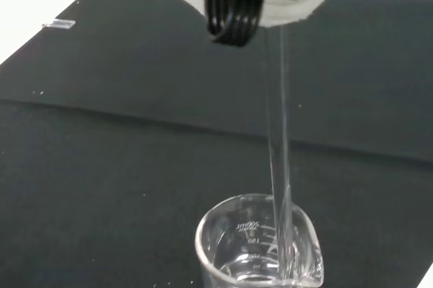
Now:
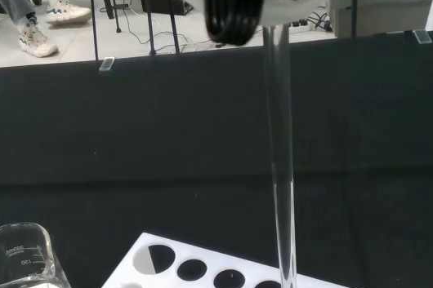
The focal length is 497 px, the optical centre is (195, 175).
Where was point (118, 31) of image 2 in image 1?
out of view
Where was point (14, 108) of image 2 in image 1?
[200, 35]
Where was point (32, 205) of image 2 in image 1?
[228, 156]
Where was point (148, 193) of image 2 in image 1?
[376, 172]
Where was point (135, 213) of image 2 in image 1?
[361, 195]
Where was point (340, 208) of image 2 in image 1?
out of view
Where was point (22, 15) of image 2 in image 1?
out of view
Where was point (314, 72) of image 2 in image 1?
out of view
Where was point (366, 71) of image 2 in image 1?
out of view
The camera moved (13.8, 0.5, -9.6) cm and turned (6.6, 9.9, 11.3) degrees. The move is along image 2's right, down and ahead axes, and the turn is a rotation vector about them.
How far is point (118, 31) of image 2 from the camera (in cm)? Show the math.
Match in image 1: out of view, so can't triangulate
Depth by eye ≈ 291.9 cm
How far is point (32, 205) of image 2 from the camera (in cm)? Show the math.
Match in image 1: (228, 156)
Lens distortion: small
Corrected for the turn = (228, 156) rotated by (-6.6, -9.9, -11.3) degrees = (144, 216)
Shift in x = 144 - 32 = 112 px
Pixels from centre = 144 - 195 = -51 px
Depth = (focal length * move right - pixels from centre * move ahead) / shift = (497 * 13.8 - (-51) * (-9.6)) / 112 = (6858.6 - 489.6) / 112 = 6369 / 112 = 56.9 cm
